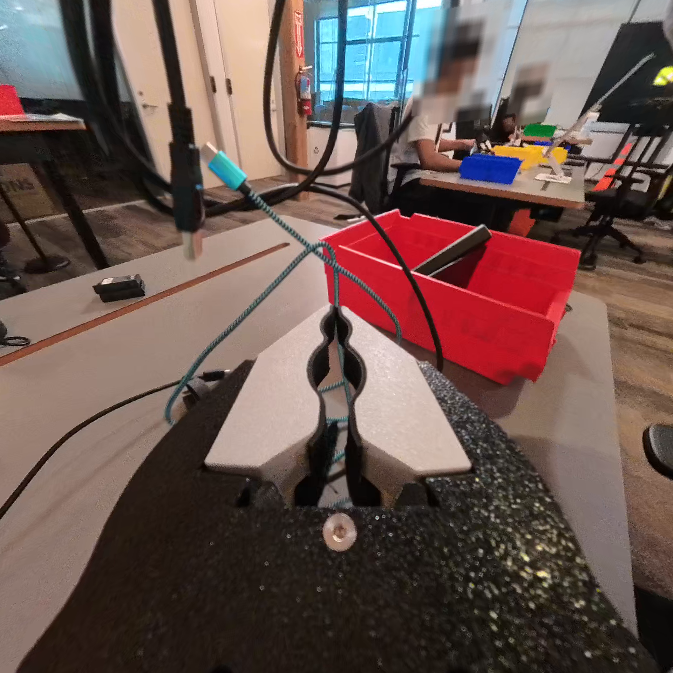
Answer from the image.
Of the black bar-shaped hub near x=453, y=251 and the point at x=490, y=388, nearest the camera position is the point at x=490, y=388.
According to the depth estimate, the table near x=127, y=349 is 1.1 feet from the camera.
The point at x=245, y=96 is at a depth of 12.7 feet.
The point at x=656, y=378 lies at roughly 4.4 feet from the camera.
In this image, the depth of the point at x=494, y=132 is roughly 10.7 feet.
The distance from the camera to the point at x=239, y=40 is 11.6 feet.
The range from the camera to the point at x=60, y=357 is 1.1 feet.
